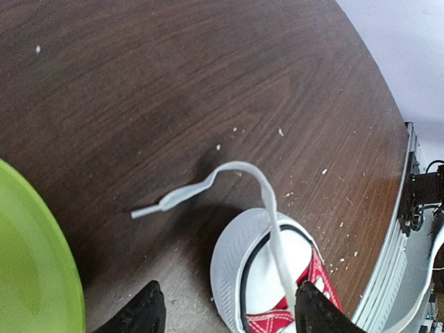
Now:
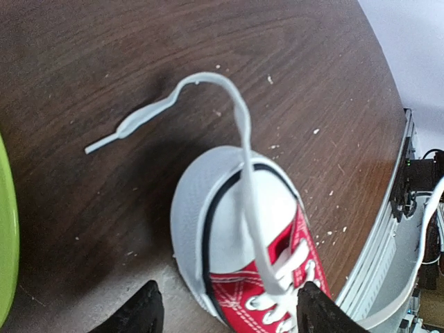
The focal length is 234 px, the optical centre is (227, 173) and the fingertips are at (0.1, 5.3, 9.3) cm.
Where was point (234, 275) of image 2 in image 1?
[266, 314]
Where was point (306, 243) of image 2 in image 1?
[322, 279]
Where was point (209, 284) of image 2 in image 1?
[246, 323]
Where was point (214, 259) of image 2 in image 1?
[249, 304]
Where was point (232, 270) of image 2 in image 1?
[264, 311]
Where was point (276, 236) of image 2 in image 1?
[298, 277]
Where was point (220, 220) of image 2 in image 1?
[254, 274]
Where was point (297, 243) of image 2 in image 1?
[314, 281]
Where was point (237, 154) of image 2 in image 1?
[264, 218]
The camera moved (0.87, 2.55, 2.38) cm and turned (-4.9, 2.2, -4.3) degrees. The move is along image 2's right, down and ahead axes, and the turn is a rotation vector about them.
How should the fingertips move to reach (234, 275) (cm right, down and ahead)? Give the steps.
Match in image 1: (266, 314)
Lens distortion: too large to triangulate
Depth by eye: about 10.3 cm
Right of the camera: about 0.3 cm
Down from the camera: about 4.8 cm
From the fingertips = (right, down, depth) - fingertips = (0.3, 4.8, 10.3) - (0.1, 5.3, 9.3) = (0.2, -0.5, 1.0) cm
Is that point where the fingertips would close? maybe
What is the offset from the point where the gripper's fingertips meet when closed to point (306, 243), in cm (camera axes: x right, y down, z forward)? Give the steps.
Match in image 1: (322, 279)
Lens distortion: too large to triangulate
Depth by eye: about 13.2 cm
Right of the camera: about 4.8 cm
Down from the camera: about 4.2 cm
From the fingertips = (right, down, depth) - fingertips = (4.8, 4.2, 13.2) - (0.1, 5.3, 9.3) = (4.7, -1.1, 3.9) cm
Is that point where the fingertips would close? no
